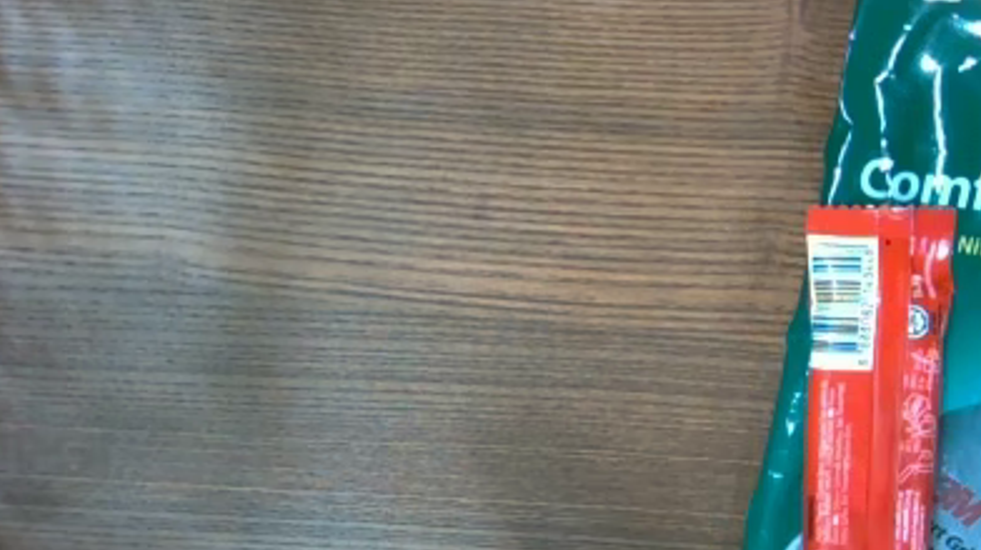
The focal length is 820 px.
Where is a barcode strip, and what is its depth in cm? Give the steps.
Position in the image: (844, 256)
Opposite edges: (843, 238), (843, 368)
Size in pixels = 368 − 238 = 130 px
Real size ≈ 3.1 cm
Depth = focal length × real size ÷ size in pixels = 820 × 3.1 ÷ 130 = 19.6 cm
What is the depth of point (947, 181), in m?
0.190
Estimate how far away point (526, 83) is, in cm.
21.6
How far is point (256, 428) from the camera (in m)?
0.228
